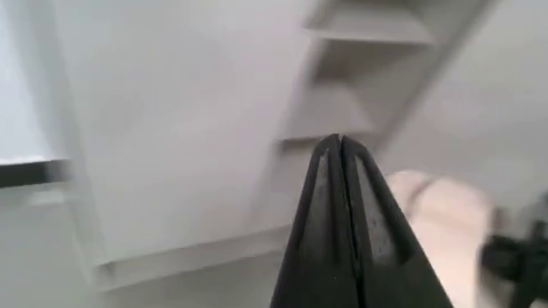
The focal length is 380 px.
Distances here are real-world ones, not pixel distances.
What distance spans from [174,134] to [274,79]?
115mm

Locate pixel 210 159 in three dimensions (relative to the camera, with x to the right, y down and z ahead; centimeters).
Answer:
(-7.2, 0.6, 43.7)

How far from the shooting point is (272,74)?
1.267 feet

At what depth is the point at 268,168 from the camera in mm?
494

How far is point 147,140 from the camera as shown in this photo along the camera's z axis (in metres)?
0.38

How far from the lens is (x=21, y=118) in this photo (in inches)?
23.38

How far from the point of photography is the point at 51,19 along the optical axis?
0.893 feet

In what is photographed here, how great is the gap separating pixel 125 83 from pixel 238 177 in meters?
0.19

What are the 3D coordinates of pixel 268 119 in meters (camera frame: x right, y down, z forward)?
(-0.007, -0.038, 0.430)

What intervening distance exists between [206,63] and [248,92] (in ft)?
0.19

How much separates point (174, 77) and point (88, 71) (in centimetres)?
6.6

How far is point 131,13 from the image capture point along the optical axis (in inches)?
11.45

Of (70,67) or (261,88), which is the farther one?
(261,88)

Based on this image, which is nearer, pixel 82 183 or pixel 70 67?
pixel 70 67

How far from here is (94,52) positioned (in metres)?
0.30

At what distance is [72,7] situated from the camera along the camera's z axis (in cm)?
27.2

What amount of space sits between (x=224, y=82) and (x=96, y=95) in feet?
0.36

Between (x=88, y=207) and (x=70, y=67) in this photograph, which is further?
(x=88, y=207)

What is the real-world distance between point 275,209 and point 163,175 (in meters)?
0.20

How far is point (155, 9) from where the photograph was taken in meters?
0.30

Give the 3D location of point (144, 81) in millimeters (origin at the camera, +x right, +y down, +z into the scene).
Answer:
(-111, -62, 335)
